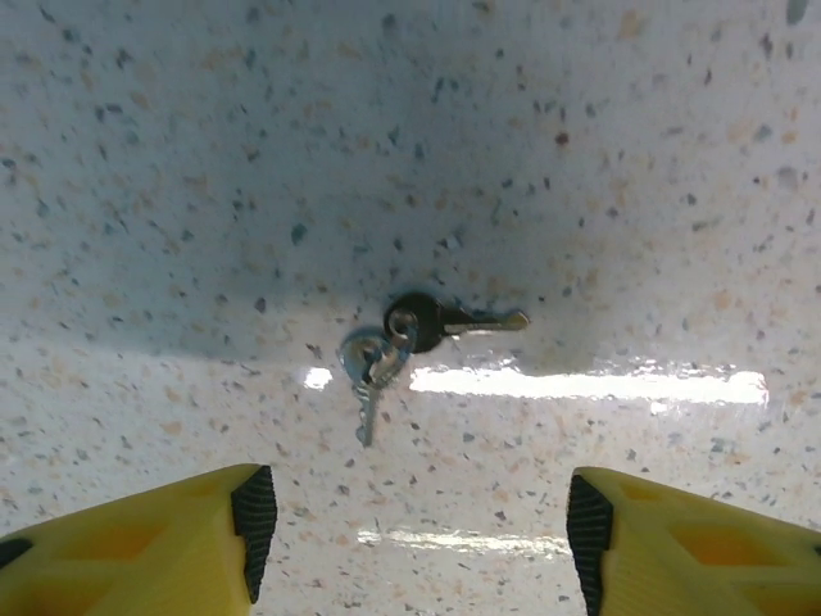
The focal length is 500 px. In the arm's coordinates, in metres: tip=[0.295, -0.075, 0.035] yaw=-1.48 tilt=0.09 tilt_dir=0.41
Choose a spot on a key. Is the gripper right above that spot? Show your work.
Key: pixel (420, 311)
Where the gripper would land: (421, 411)
Offset right in the picture ≈ -0.001 m
Offset up in the picture ≈ 0.025 m
Picture right, in the arm's axes = (cos(yaw), sin(yaw)) = (cos(-1.48), sin(-1.48)) = (0.091, -0.996)
Picture up, in the arm's axes = (-sin(yaw), cos(yaw)) = (0.996, 0.091)
Move = offset right · picture right + offset up · picture up = -0.001 · (0.091, -0.996) + 0.025 · (0.996, 0.091) = (0.025, 0.003) m
Goal = tip + move = (0.295, -0.075) + (0.025, 0.003) = (0.320, -0.072) m
Distance to move = √(0.025² + 0.003²) = 0.025 m
Lined up (within 0.02 m)? 0.025 ≥ 0.02, so no
